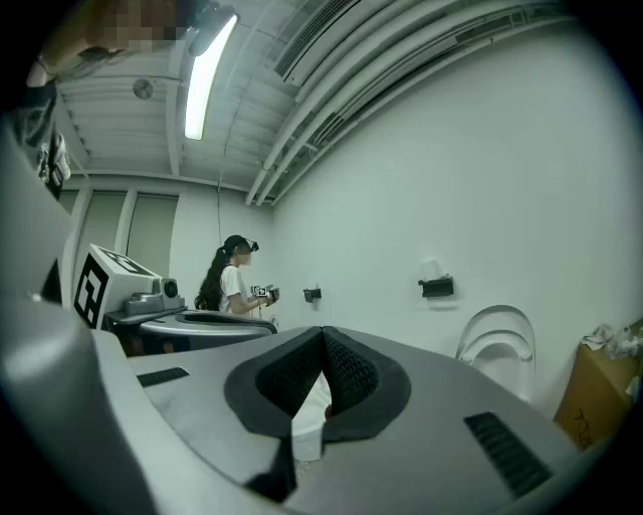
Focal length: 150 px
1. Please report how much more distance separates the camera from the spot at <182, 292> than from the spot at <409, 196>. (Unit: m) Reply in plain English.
About 0.74m further away.
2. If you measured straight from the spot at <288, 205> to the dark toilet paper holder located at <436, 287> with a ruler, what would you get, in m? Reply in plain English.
About 2.07m apart.
